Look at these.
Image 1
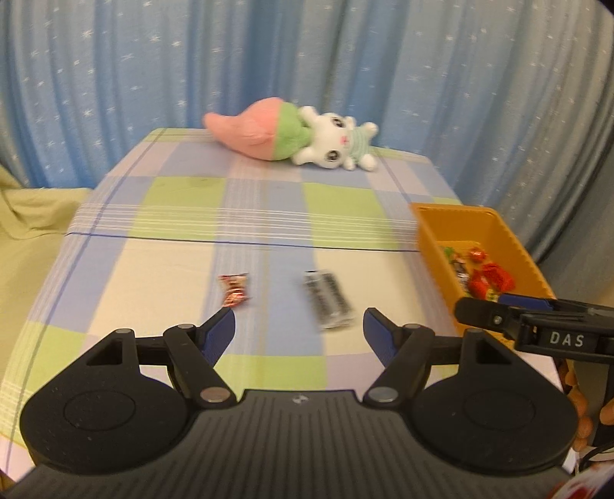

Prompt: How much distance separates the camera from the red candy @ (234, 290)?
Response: 13.7 inches

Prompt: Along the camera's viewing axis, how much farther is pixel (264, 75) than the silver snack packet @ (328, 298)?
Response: 15.1 inches

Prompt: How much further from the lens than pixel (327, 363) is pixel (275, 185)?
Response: 9.3 inches

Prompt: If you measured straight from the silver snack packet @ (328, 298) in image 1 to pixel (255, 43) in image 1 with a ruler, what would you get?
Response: 28.1 inches

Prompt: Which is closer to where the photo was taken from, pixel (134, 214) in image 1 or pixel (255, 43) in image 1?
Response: pixel (134, 214) in image 1

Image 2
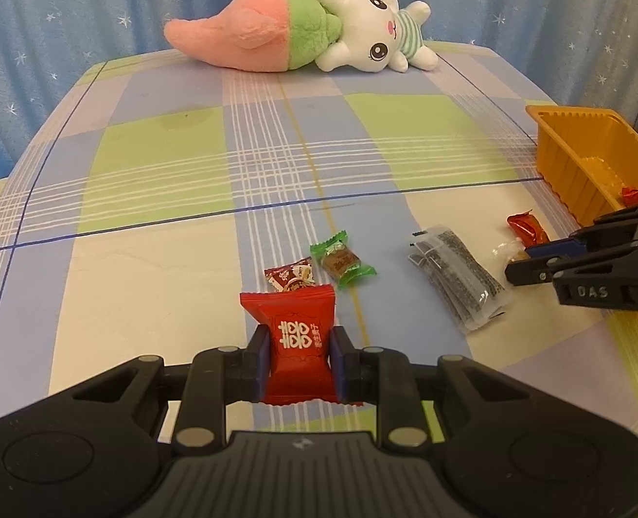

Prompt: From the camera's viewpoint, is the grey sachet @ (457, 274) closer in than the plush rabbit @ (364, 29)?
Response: yep

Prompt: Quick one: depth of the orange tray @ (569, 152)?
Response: 10.8 inches

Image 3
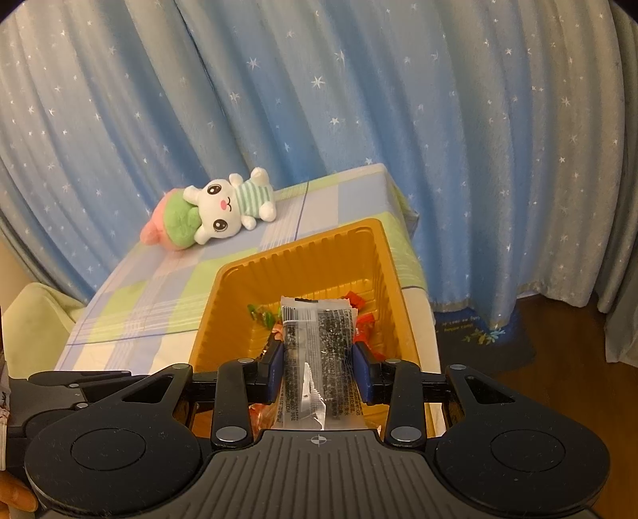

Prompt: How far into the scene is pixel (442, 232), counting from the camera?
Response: 34.3 inches

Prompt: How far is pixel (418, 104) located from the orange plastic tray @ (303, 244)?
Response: 21.4 inches

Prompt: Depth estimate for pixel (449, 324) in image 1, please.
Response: 14.2 inches

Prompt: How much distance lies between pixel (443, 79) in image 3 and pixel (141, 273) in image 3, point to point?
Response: 35.2 inches

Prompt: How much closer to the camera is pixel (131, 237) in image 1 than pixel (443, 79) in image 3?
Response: 6.5 inches

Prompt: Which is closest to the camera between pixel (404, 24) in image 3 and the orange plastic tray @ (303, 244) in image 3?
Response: the orange plastic tray @ (303, 244) in image 3

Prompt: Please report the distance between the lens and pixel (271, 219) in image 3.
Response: 23.0 inches

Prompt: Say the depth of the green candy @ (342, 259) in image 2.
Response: 10.2 inches

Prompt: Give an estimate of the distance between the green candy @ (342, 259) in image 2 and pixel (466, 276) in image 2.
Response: 3.6 inches

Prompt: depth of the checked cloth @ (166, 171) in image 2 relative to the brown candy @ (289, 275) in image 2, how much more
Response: 3.0 inches

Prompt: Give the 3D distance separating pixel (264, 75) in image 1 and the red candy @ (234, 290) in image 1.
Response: 26.3 inches

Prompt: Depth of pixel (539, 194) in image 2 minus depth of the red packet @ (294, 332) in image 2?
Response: 7.3 inches

